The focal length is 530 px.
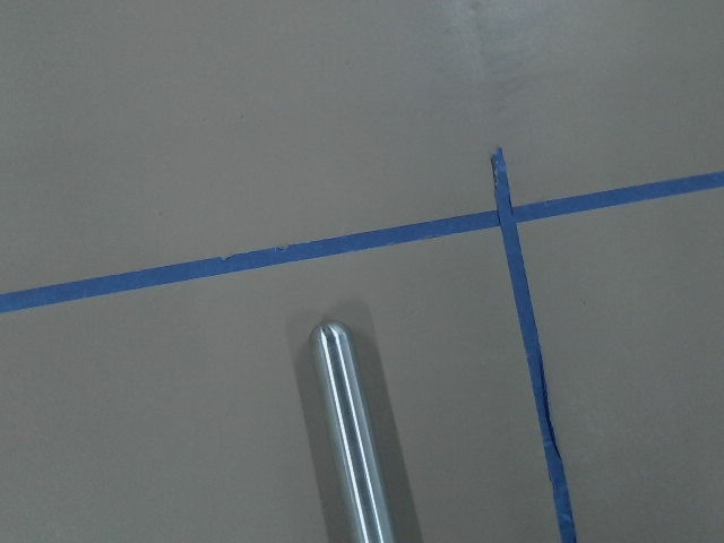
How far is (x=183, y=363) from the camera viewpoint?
287mm

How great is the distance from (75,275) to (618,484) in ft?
1.09

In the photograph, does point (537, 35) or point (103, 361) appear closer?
point (103, 361)

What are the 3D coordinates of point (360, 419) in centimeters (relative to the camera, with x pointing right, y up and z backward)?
(-0.1, -7.9, -28.7)

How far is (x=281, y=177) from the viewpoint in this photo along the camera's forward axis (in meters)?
0.30

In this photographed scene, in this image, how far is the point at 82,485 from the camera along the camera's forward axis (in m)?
0.28

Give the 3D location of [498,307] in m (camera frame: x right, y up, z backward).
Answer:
(0.080, -0.019, -0.311)

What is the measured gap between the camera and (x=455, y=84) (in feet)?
1.03

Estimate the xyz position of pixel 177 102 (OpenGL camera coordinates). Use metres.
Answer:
(-0.104, 0.096, -0.294)

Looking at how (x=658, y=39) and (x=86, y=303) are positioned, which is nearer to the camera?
(x=86, y=303)

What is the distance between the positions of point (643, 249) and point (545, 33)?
5.74 inches

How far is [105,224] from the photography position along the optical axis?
0.29 m

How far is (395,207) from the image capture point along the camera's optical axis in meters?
0.31

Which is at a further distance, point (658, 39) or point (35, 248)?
point (658, 39)

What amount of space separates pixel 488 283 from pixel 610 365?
0.09 meters

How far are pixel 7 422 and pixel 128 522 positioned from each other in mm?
82

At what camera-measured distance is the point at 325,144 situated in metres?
0.30

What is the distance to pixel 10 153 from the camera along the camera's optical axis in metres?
0.28

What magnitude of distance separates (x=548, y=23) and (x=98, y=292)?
1.008 ft

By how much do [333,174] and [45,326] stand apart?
17.5cm

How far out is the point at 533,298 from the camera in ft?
1.03
